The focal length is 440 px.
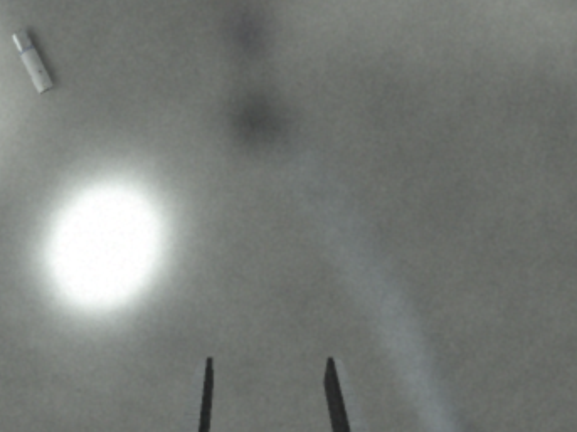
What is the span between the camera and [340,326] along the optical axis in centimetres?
33.7

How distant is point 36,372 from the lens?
337 millimetres

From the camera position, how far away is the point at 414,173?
0.29 meters

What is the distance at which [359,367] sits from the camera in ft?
1.17

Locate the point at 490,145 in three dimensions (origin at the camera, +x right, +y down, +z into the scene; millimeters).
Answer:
(144, -51, 286)

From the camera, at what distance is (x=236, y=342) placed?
0.34m

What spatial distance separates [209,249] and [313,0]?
179 millimetres

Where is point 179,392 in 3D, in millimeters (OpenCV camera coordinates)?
(-95, 156, 355)

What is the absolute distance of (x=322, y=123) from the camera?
272 millimetres

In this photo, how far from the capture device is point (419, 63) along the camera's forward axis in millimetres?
260

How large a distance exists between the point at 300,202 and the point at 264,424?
0.23 meters

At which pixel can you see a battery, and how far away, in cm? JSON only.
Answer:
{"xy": [32, 61], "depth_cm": 22.7}

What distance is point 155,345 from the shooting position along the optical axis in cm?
33.2
